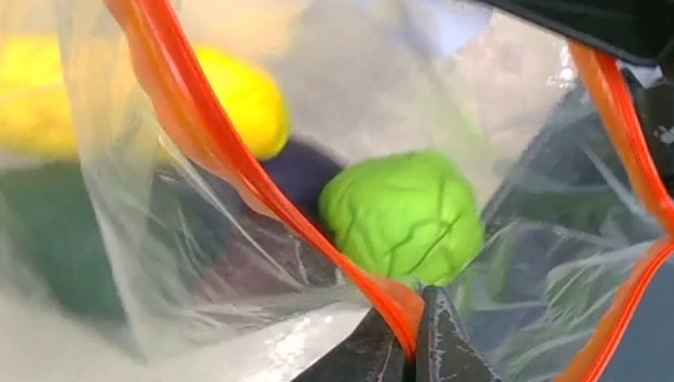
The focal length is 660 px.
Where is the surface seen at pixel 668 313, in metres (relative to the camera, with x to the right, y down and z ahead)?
(0.301, 0.113, 0.562)

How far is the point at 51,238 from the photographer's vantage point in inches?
15.26

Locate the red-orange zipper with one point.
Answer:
[163, 42]

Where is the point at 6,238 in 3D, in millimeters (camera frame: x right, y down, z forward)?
(-169, 25, 380)

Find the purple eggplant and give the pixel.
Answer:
(294, 178)

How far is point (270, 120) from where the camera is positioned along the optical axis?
0.28m

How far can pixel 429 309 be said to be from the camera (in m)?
0.12

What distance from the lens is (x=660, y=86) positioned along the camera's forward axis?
1.442 ft

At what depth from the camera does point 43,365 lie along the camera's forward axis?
378 millimetres

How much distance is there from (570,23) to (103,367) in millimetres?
321

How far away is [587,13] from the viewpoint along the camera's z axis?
0.17 m

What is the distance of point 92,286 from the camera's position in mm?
390

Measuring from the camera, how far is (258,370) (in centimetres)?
42.1
